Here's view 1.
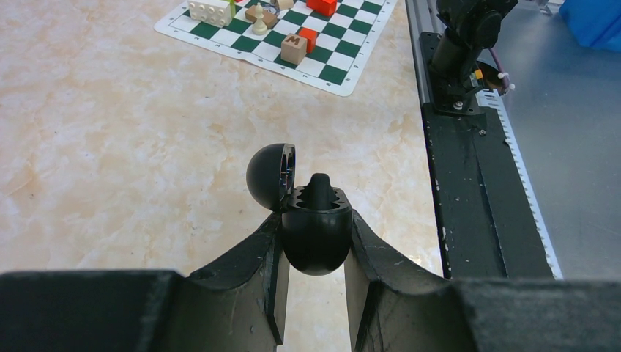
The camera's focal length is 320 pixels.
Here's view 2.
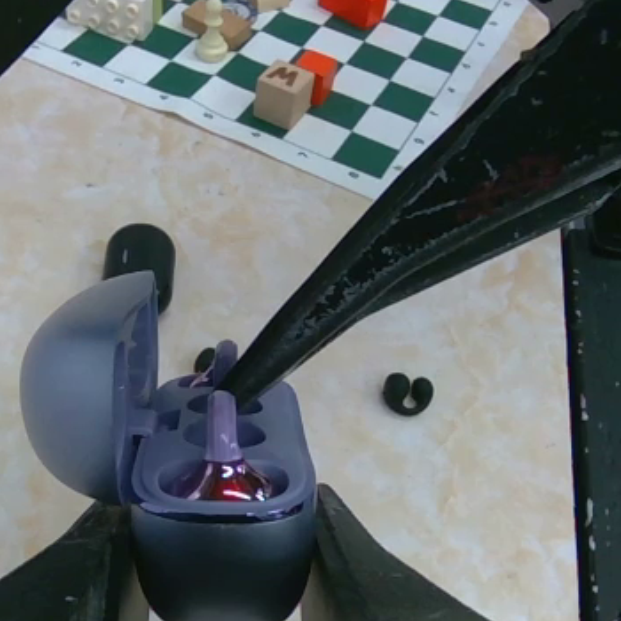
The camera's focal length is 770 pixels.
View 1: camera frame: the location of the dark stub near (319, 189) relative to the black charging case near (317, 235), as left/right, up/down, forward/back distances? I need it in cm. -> right by 0.1 cm, up by 1.4 cm, forward by 1.0 cm
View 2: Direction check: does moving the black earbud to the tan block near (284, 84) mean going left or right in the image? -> left
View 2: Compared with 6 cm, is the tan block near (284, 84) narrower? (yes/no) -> yes
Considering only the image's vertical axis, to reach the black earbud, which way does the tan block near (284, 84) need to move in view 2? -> down
